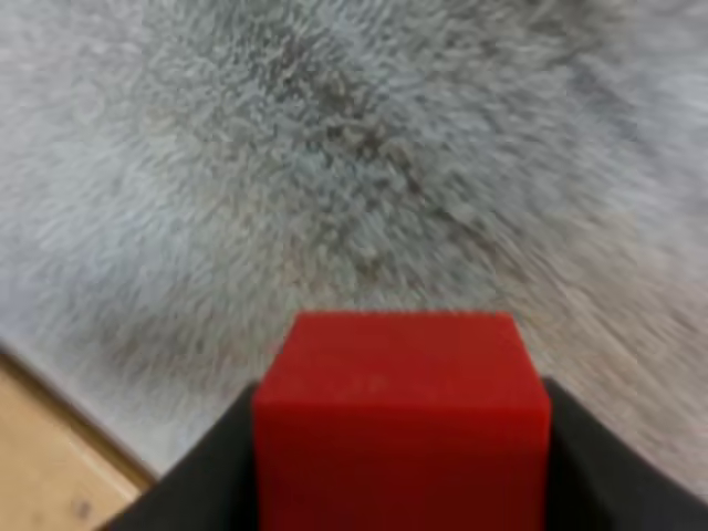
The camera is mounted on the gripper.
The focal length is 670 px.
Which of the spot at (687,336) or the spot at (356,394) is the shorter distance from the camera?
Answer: The spot at (356,394)
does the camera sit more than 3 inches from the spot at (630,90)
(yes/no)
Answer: Yes
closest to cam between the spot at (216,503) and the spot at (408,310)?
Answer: The spot at (216,503)
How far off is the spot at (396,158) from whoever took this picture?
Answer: About 6.0 inches
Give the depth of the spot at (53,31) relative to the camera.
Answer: About 5.8 inches
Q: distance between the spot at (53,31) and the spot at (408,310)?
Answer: About 4.0 inches
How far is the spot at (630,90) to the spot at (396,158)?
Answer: About 2.1 inches
